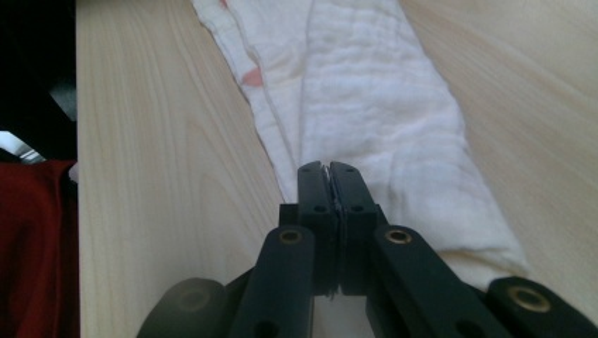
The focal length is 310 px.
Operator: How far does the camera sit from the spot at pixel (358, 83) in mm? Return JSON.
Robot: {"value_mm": 148}
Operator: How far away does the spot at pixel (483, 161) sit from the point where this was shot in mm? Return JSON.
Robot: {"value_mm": 122}
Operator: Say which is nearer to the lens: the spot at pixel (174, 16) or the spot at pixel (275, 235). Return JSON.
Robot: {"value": "spot at pixel (275, 235)"}
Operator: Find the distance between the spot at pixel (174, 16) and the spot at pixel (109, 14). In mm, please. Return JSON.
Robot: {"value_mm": 77}
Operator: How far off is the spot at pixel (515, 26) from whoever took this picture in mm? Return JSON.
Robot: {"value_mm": 153}
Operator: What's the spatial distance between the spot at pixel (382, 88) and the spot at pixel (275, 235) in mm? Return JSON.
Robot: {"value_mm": 99}
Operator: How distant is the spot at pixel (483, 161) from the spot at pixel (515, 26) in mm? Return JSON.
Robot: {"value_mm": 83}
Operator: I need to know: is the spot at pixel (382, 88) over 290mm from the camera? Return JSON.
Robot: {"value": false}
